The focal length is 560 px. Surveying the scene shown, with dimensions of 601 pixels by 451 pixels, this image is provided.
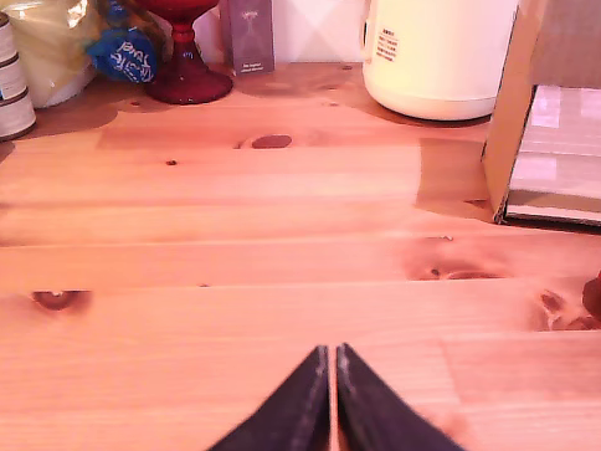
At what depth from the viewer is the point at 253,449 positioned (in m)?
0.08

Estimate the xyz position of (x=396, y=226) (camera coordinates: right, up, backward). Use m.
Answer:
(0.067, -0.001, -0.387)

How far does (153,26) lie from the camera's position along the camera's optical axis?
0.60m

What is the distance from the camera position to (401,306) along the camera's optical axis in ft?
1.05

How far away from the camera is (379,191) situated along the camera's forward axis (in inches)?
16.71

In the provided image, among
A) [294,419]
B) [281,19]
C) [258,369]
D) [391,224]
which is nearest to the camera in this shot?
[294,419]

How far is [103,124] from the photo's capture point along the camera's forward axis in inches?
20.73

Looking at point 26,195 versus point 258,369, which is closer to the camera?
point 258,369

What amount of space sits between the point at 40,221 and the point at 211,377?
0.641 feet

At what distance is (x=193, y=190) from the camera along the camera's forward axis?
0.43m

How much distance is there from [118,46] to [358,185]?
28.9cm

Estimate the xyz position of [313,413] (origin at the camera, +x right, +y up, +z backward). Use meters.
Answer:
(0.002, -0.032, -0.095)

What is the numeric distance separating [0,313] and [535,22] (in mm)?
345

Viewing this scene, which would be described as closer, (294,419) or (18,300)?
(294,419)

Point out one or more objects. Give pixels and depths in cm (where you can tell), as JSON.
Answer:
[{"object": "bare tabletop", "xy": [183, 295], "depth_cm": 33.1}, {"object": "kettle", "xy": [436, 24]}]

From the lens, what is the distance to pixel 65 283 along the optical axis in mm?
341

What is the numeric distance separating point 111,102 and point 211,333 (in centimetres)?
35.2

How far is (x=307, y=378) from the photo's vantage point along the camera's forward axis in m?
0.11
